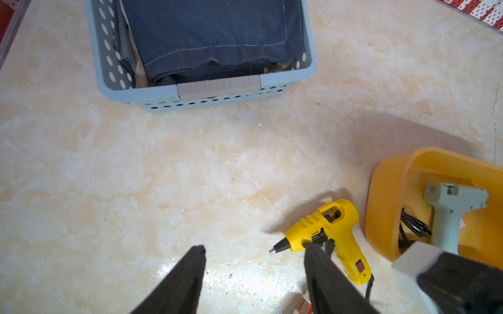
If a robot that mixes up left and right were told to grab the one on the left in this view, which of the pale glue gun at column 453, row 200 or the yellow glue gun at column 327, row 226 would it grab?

the pale glue gun

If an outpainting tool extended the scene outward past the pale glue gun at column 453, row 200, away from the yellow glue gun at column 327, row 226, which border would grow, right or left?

right

